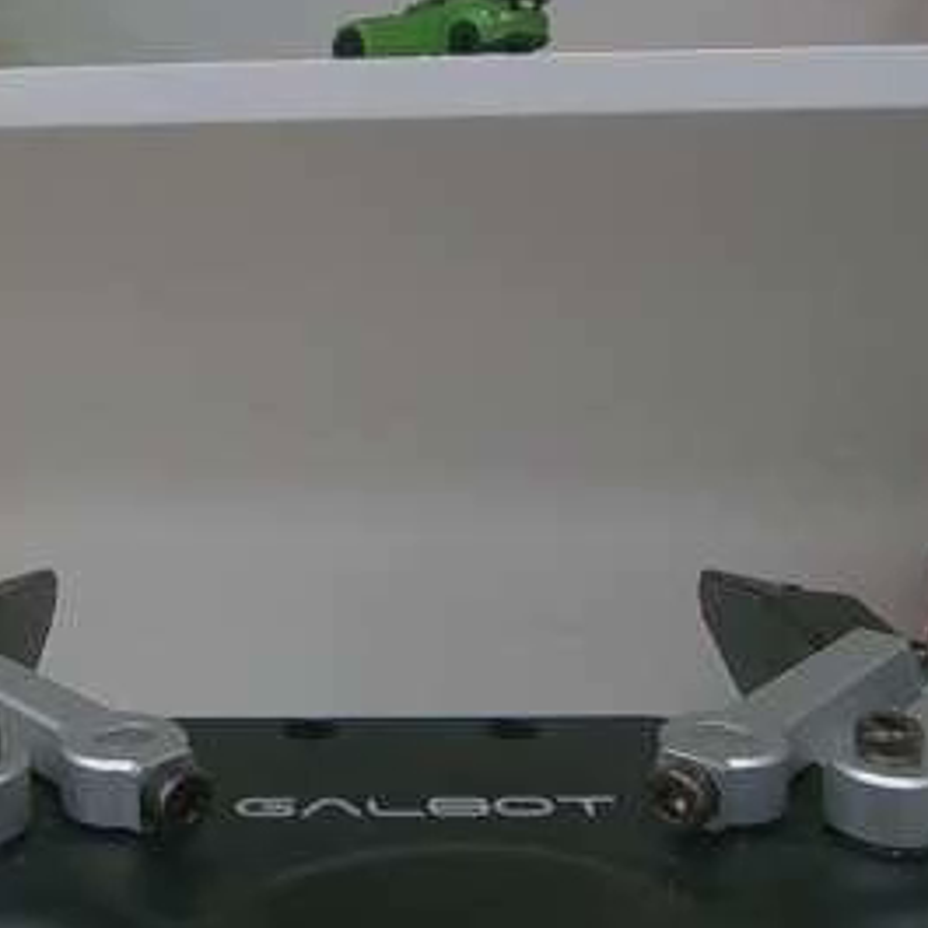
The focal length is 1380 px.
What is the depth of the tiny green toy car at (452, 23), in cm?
50.7
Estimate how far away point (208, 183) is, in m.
0.657
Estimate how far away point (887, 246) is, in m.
0.637
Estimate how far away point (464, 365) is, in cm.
66.0
